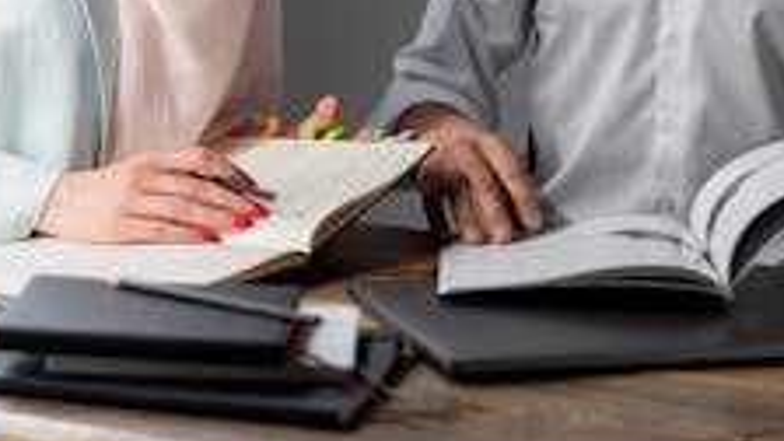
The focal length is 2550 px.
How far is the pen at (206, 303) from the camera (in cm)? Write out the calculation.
Opposite edges: (117, 281), (319, 319)
True size across the line of sight: about 14.4 cm
Size in pixels = sqrt((319 - 117)^2 + (319 - 281)^2) = 206 px
Distance = focal length * true size / size in pixels = 2550 * 14.4 / 206 = 178.3 cm
